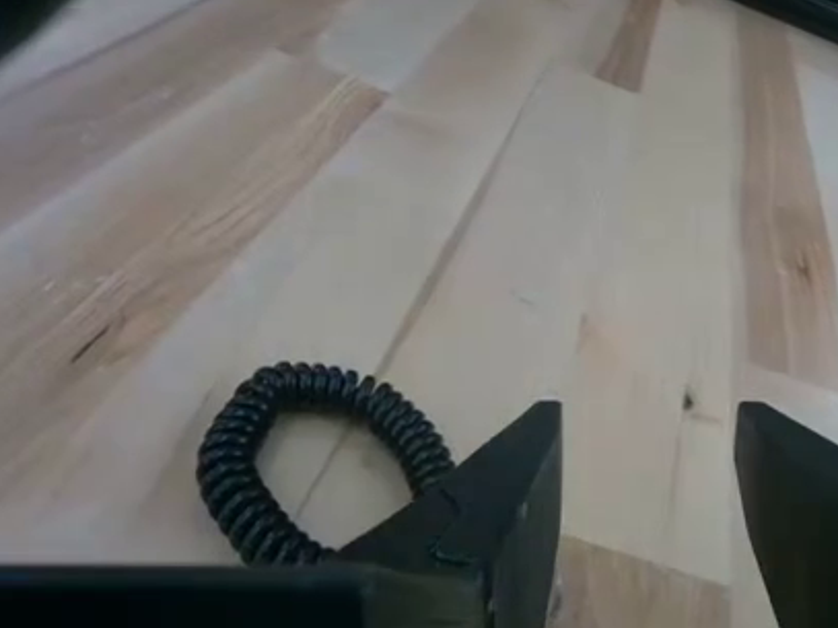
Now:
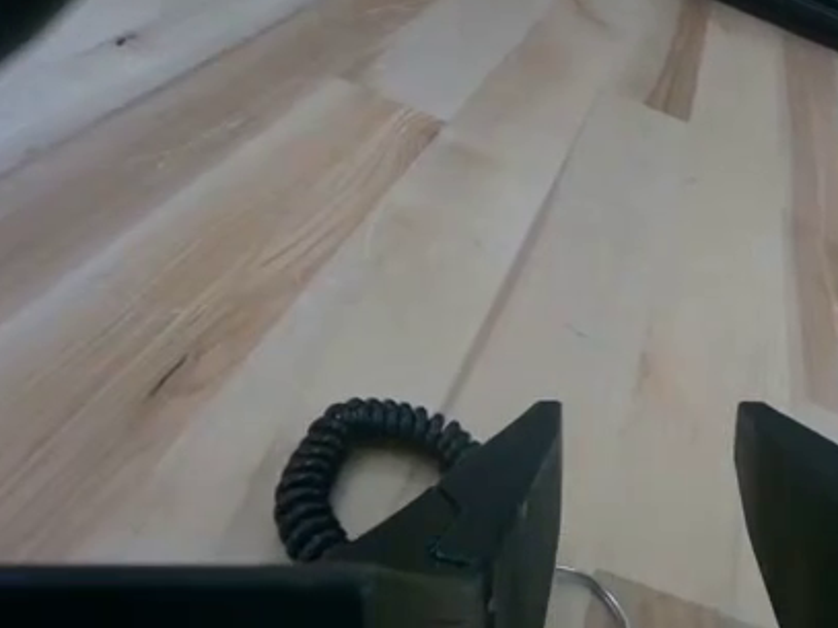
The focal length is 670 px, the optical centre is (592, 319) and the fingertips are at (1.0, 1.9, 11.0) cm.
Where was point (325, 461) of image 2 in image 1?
[249, 423]
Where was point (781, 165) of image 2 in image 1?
[732, 138]
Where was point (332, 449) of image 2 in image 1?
[258, 413]
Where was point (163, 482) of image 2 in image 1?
[84, 447]
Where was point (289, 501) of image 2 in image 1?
[210, 461]
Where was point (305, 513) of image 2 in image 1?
[226, 473]
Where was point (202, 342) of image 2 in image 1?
[127, 310]
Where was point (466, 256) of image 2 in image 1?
[406, 224]
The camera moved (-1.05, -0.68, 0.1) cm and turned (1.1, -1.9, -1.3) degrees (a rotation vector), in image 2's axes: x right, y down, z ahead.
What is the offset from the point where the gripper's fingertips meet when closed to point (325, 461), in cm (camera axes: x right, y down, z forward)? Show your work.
Match in image 1: (249, 423)
Lens distortion: small
Corrected for the turn = (249, 423) rotated by (-1.1, 1.9, 1.3) degrees = (273, 427)
Parallax in x = 273 - 325 = -52 px
Pixels from centre = 273 - 592 = -319 px
Depth = (focal length · move right - pixels from centre · move ahead) / parallax = (670 · (-1.05) - (-319) · 0.1) / (-52) = (-703.5 - (-31.9)) / (-52) = -671.6 / (-52) = 12.9 cm
Right of the camera = (x - centre x) · depth / focal length = (325 - 592) · 12.9 / 670 = -5.1 cm
Down from the camera = (y - centre y) · depth / focal length = (461 - 319) · 12.9 / 670 = 2.7 cm
From the fingertips = (right, down, depth) - fingertips = (-5.1, 2.7, 12.9) - (1.0, 1.9, 11.0) = (-6.1, 0.8, 1.9) cm
Would the fingertips close on that exact spot? no
